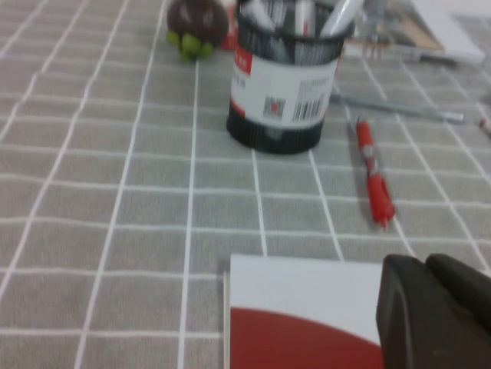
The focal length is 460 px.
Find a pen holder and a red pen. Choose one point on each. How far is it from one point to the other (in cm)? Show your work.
Pen holder: at (284, 69), depth ≈ 32.6 cm
Red pen: at (382, 207), depth ≈ 32.0 cm
Offset across the image ≈ 11.7 cm
Depth offset = 32.6 - 32.0 = 0.6 cm
Total distance = √(offset across the image² + depth offset²) = √(11.7² + 0.6²) = 11.7 cm
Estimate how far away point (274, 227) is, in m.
0.307
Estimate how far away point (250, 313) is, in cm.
24.9
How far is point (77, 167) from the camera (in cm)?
33.4
